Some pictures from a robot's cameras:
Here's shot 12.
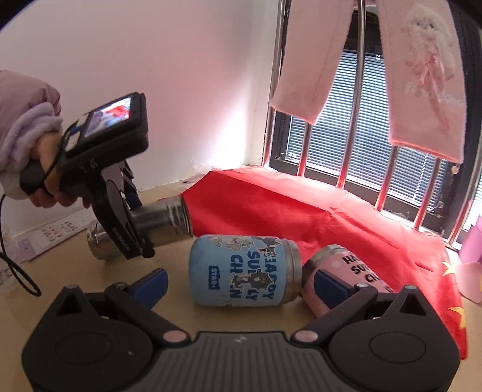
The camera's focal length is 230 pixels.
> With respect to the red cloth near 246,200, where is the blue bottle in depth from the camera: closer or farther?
Closer.
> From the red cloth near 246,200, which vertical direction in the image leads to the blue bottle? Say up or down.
Down.
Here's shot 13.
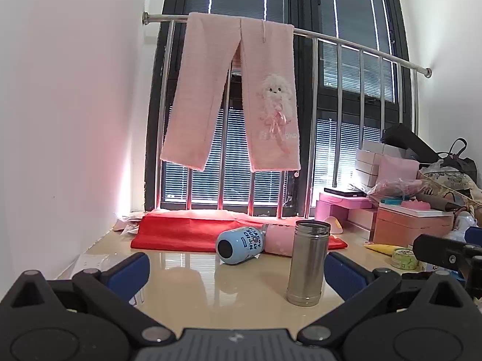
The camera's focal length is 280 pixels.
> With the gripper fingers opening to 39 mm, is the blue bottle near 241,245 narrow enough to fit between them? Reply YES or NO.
NO.
